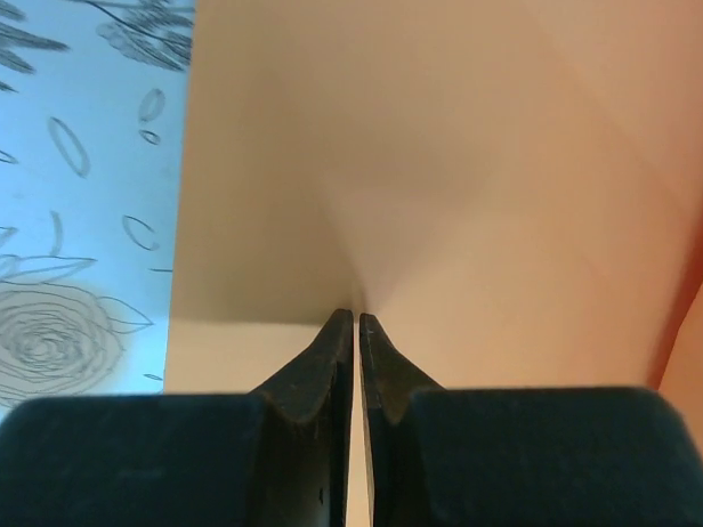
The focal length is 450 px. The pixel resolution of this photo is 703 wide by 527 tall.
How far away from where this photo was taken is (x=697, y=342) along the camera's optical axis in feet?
0.613

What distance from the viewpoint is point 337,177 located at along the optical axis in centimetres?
12.4

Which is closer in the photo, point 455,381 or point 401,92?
point 401,92

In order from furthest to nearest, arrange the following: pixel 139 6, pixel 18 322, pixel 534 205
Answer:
pixel 534 205 > pixel 18 322 > pixel 139 6

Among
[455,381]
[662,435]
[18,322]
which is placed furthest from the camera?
[455,381]

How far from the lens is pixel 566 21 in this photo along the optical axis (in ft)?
0.396

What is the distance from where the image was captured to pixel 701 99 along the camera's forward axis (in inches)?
5.74

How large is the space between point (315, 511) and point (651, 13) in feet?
0.498

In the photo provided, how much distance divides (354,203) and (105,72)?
0.069 metres

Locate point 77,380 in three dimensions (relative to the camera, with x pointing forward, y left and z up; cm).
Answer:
(12.7, 7.9, -3.4)

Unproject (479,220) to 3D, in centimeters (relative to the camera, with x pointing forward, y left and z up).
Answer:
(14.9, -4.3, 1.4)

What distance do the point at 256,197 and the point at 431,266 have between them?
2.58 inches

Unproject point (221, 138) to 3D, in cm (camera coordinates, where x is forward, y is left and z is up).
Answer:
(10.7, 3.1, 3.0)

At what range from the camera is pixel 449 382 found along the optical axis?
0.589 ft

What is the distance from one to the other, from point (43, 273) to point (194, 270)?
3.5 cm

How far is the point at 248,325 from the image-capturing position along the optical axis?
0.453 ft

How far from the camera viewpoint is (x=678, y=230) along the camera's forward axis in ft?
0.561

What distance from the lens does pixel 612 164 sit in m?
0.151

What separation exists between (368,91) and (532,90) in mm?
51

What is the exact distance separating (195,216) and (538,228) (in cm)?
11.4

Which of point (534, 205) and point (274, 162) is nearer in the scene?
point (274, 162)

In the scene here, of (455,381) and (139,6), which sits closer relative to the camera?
(139,6)

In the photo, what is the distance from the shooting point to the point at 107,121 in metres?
0.096
